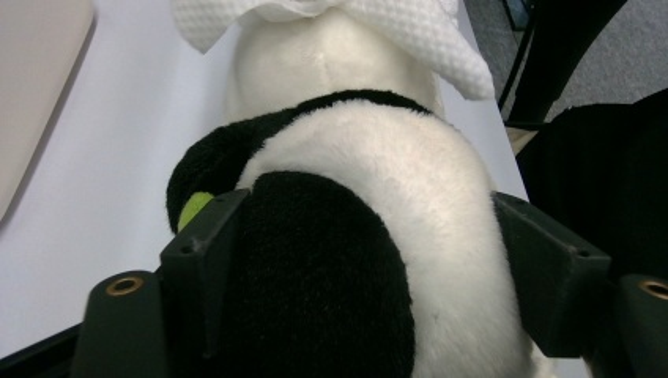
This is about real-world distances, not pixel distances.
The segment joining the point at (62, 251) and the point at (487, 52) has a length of 1256 millimetres.
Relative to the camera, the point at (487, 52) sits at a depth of 1144 millimetres.
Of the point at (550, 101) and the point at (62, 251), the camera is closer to the point at (62, 251).
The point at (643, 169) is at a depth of 269 millimetres.
